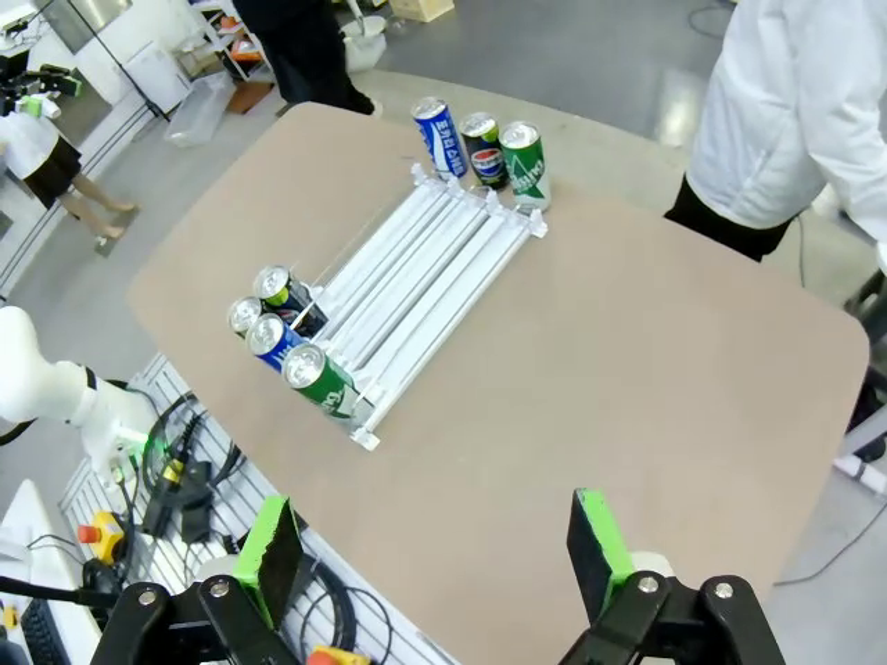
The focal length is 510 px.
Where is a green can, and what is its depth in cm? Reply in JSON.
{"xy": [309, 373], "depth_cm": 50.6}
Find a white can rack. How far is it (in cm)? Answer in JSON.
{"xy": [398, 297], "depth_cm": 68.7}
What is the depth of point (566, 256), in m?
0.644
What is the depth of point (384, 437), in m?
0.606
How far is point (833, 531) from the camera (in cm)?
108.5
